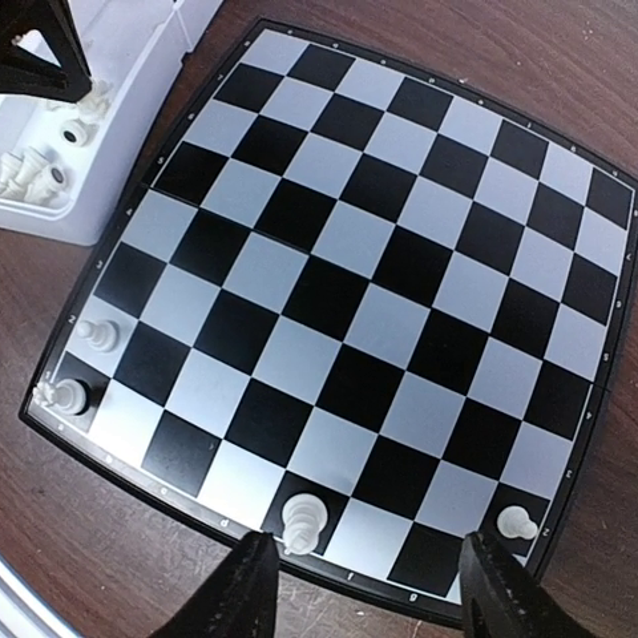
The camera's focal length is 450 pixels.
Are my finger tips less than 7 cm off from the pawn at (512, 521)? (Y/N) N.
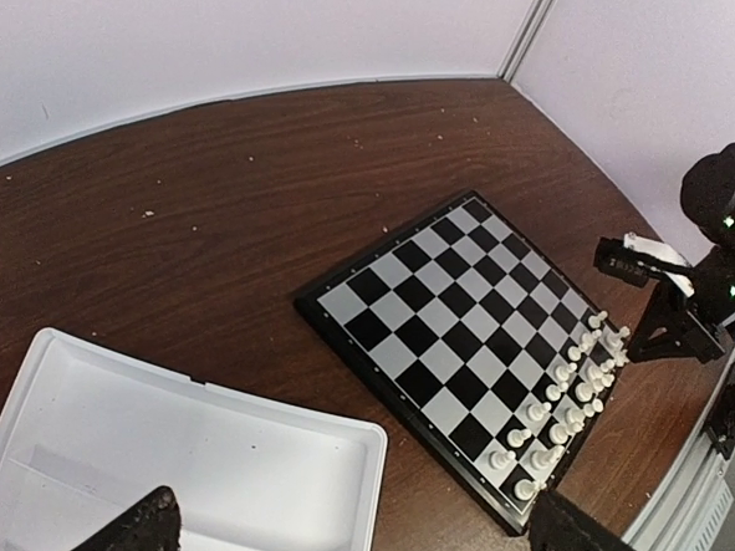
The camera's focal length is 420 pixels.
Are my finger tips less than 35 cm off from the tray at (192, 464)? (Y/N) Y.
